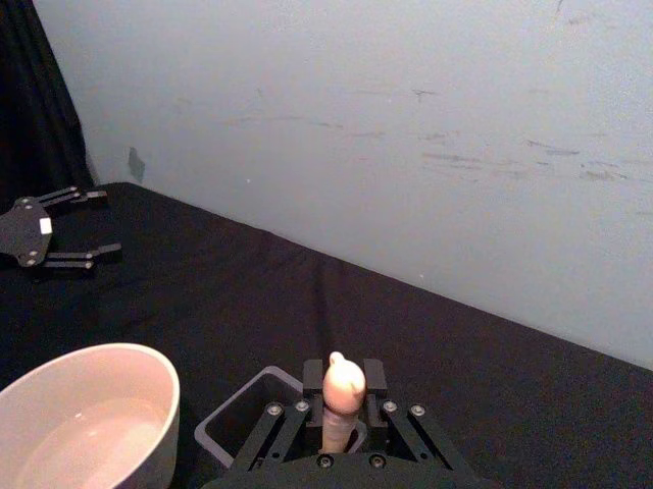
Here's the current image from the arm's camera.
Q1. Tell me the distance from the viewpoint to the point at 580,464.
A1. Around 0.281 meters.

Q2. For this image, is the point at 198,328 less than 0.2 meters away from the camera?
A2. No.

Q3. Can you tell if the point at 545,132 is more than 0.24 meters away from the camera?
A3. Yes.

Q4. nearer the camera? the point at 428,304 or the point at 607,40
A4. The point at 607,40.

Q5. What distance separates the point at 398,54 from the camera?
A5. Around 0.380 meters.

Q6. Guess how far the point at 474,151 is from the lens.
A6. Around 0.375 meters.

